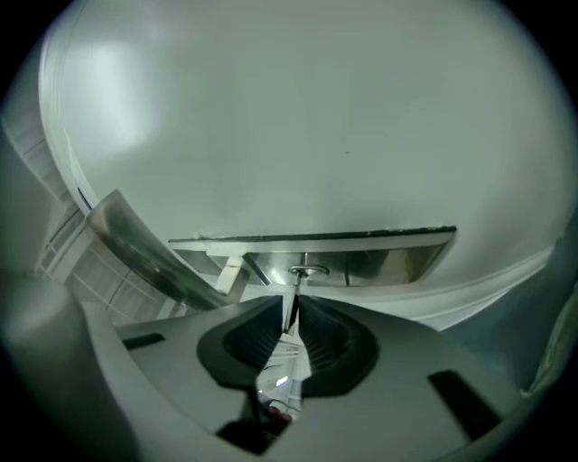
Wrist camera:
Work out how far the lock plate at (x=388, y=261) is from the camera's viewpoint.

The camera is separated from the lock plate at (x=388, y=261) by 9.6 cm.

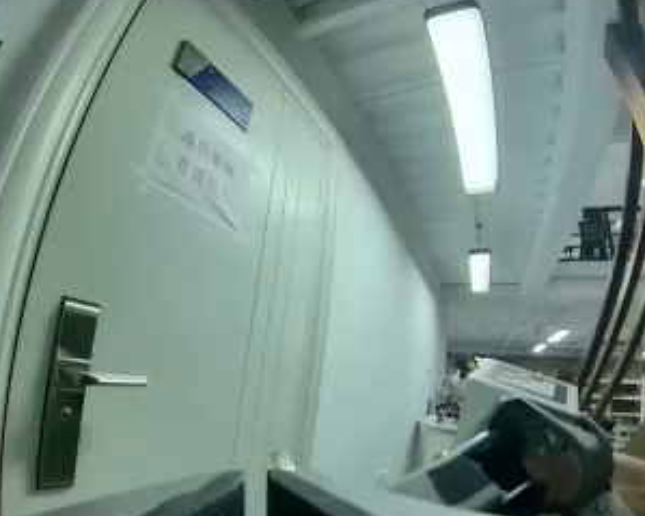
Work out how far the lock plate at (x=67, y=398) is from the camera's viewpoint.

The camera is separated from the lock plate at (x=67, y=398) by 40.1 cm.

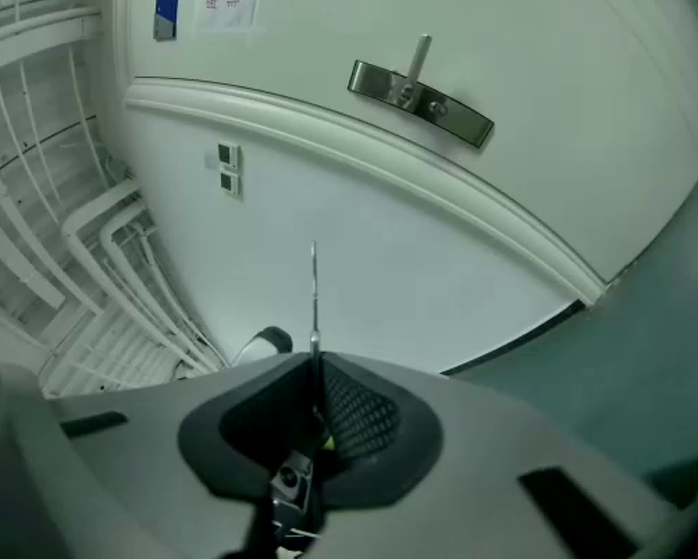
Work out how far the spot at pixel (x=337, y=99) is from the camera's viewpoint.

The camera is separated from the spot at pixel (x=337, y=99) by 39.6 cm.

